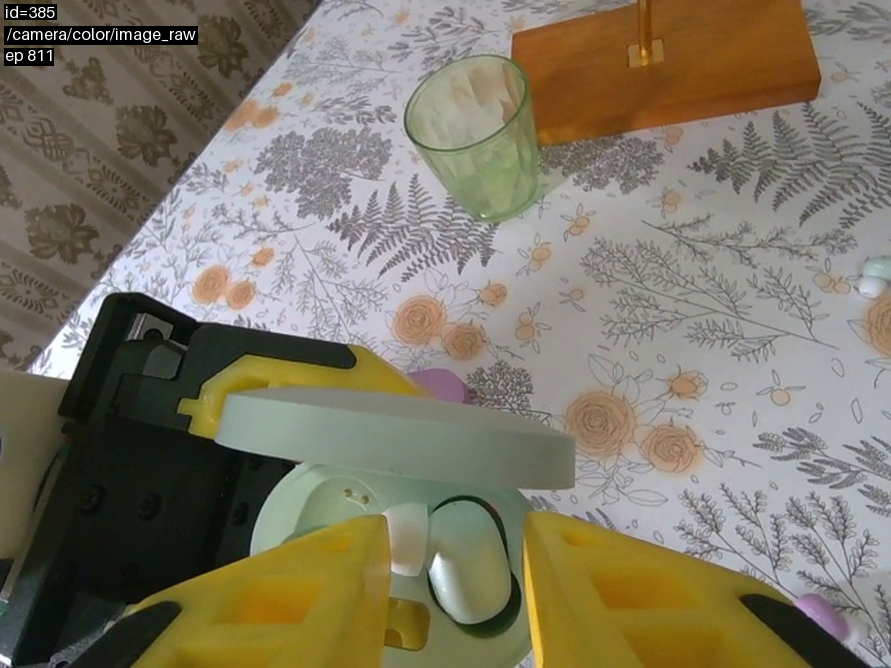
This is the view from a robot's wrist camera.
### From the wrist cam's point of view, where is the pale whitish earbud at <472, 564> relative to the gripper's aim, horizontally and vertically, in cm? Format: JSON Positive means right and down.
{"right_cm": 0.4, "down_cm": 2.7}

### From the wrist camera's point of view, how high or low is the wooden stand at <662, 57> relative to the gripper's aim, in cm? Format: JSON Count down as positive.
{"down_cm": -8.8}

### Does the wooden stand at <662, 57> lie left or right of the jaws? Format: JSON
{"estimate": "right"}

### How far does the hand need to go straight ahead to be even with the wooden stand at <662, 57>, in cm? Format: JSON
{"estimate_cm": 38.4}

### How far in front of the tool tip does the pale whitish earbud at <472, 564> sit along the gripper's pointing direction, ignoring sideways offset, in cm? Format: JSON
{"estimate_cm": 1.9}

